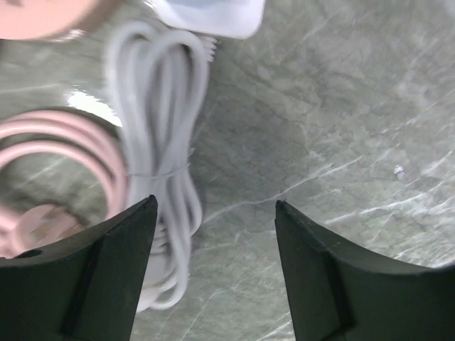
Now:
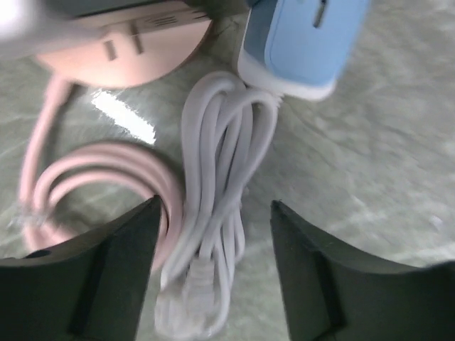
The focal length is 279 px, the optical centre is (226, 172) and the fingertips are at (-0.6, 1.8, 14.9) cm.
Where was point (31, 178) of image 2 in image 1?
out of view
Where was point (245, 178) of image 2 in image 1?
[186, 133]
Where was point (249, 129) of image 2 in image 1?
[183, 80]
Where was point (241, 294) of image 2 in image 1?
[210, 266]
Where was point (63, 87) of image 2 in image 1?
out of view
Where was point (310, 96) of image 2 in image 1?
[239, 33]
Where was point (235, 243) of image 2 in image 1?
[188, 207]
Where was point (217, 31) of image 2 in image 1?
out of view
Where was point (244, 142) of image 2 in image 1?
[179, 94]
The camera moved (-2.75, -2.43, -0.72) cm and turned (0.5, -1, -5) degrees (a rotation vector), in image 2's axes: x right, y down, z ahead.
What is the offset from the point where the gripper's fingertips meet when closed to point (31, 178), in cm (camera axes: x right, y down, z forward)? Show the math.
In image 1: out of view, so can't triangulate
Depth ≈ 15.6 cm
Right of the camera = (x − centre x) × depth / focal length = (31 − 226) × 15.6 / 279 = -10.9 cm
Down from the camera = (y − centre y) × depth / focal length = (178 − 172) × 15.6 / 279 = 0.3 cm
Offset = (right, down, depth) − fingertips = (-10.9, 0.3, 15.6) − (-0.6, 1.8, 14.9) = (-10.3, -1.5, 0.7) cm
Would the fingertips close on that exact spot? no
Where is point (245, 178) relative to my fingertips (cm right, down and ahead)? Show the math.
In image 1: (186, 133)
Lens distortion: small
Corrected for the turn = (186, 133) rotated by (-0.5, 1, 5) degrees = (194, 132)
Disparity in x = 194 − 245 = -51 px
Pixels from centre = 194 − 226 = -32 px
Depth = (focal length × move right − pixels from centre × move ahead) / disparity = (279 × (-2.75) − (-32) × (-0.72)) / (-51) = (-767.25 − 23.04) / (-51) = -790.29 / (-51) = 15.5 cm
Right of the camera = (x − centre x) × depth / focal length = (245 − 226) × 15.5 / 279 = 1.1 cm
Down from the camera = (y − centre y) × depth / focal length = (178 − 172) × 15.5 / 279 = 0.3 cm
Offset = (right, down, depth) − fingertips = (1.1, 0.3, 15.5) − (-0.6, 1.8, 14.9) = (1.7, -1.5, 0.6) cm
Would the fingertips close on that exact spot? no
